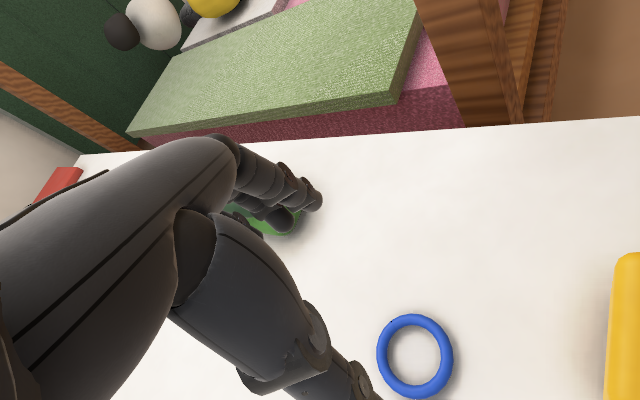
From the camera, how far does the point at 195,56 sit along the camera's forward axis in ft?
5.454

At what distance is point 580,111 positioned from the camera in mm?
1153

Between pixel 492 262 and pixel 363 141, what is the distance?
0.267 meters

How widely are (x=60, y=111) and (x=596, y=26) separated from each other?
2248 mm

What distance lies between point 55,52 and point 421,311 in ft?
7.164

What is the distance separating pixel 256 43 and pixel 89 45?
116.9 centimetres

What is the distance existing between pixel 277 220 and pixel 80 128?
186.7cm

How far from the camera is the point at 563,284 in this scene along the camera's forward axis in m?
0.311

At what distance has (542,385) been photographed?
286 millimetres

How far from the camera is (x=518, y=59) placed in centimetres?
92.6

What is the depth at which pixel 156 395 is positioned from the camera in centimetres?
53.0

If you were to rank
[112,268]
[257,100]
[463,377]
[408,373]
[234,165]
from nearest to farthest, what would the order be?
[112,268] < [234,165] < [463,377] < [408,373] < [257,100]

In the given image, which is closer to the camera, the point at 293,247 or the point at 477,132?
the point at 477,132

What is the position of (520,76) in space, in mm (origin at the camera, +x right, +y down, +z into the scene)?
(521, -321, 898)

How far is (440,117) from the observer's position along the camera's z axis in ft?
2.827

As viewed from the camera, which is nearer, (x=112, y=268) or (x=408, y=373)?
(x=112, y=268)

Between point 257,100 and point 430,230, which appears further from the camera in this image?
point 257,100

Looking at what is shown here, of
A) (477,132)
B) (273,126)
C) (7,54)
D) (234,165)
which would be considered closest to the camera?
(234,165)

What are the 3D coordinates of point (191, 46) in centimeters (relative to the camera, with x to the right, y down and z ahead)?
(-67.1, -80.1, 180.3)

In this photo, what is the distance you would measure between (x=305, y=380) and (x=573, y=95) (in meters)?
1.458

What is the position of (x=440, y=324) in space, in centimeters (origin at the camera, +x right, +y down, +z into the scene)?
(12.3, 12.7, 35.2)

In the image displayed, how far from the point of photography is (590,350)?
0.280m

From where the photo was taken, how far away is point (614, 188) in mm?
324
